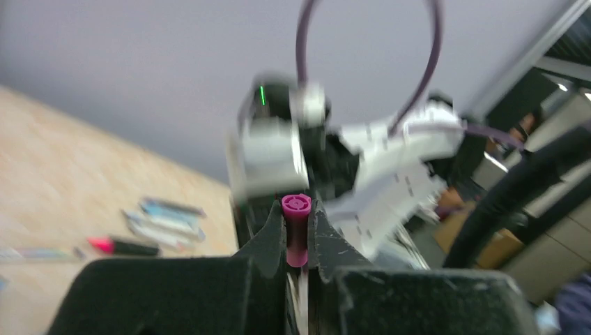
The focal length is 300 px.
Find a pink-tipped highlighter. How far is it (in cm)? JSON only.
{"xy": [296, 202], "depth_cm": 12.9}
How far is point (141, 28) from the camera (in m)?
0.616
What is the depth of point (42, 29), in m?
0.591
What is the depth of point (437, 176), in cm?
46.1
